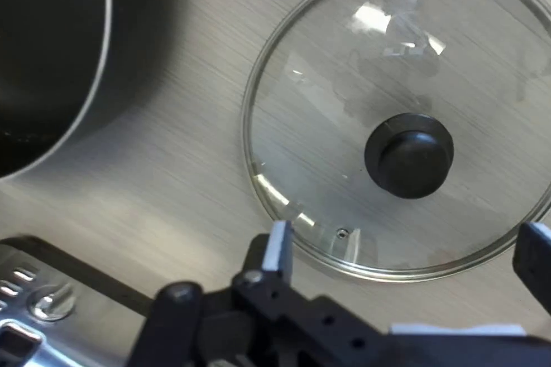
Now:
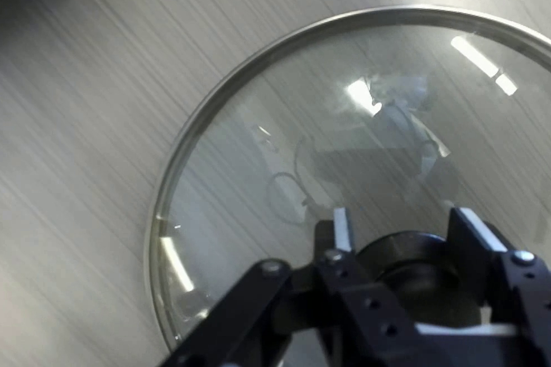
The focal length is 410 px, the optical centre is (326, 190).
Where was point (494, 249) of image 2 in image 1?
on the gripper
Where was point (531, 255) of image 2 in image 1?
moved
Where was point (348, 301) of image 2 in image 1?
on the gripper
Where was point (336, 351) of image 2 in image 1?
on the gripper
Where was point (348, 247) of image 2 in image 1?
on the gripper
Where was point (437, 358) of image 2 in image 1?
on the gripper
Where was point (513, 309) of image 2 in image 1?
on the gripper
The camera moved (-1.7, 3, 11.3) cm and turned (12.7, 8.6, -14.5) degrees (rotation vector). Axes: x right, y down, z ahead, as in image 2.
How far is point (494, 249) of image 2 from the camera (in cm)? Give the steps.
In image 1: it moves with the camera, so can't triangulate
Estimated depth ≈ 13.3 cm
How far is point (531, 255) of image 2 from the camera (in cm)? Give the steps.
In image 1: it moved, so can't triangulate
Estimated depth ≈ 13.0 cm
